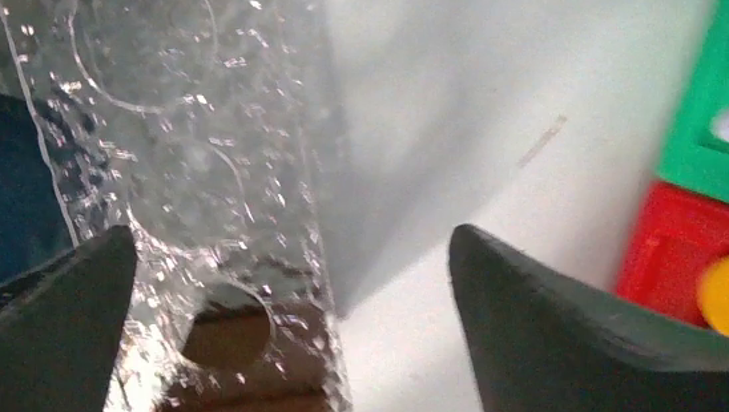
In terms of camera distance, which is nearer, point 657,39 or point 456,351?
point 657,39

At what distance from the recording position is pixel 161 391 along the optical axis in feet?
0.61

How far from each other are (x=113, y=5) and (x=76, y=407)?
0.330 ft

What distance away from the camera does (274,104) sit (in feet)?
0.51

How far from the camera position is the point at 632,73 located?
22.3cm

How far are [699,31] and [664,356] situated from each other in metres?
0.19

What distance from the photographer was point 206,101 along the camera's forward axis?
15.4cm

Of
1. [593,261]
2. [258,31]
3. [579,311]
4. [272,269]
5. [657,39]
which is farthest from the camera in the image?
[593,261]

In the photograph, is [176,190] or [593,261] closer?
[176,190]

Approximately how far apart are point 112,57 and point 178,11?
23 millimetres

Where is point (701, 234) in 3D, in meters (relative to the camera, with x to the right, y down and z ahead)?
(0.107, 0.009, 0.198)

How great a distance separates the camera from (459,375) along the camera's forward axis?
0.884 ft

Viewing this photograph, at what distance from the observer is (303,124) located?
0.22m

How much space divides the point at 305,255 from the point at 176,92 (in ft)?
0.20

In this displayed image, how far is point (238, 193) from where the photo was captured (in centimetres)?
16.4

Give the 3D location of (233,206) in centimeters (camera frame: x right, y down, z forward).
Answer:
(-3.9, 0.0, 16.6)

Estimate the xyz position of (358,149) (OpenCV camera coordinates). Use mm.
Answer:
(-3, -23, 228)

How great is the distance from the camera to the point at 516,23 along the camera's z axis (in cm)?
21.4

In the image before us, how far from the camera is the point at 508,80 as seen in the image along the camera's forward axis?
0.726ft

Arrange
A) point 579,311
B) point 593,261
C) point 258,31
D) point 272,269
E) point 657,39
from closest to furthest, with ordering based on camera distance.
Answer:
1. point 579,311
2. point 258,31
3. point 272,269
4. point 657,39
5. point 593,261

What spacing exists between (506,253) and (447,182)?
0.12m

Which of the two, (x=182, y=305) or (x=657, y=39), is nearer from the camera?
(x=182, y=305)

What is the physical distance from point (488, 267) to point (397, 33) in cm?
11.7
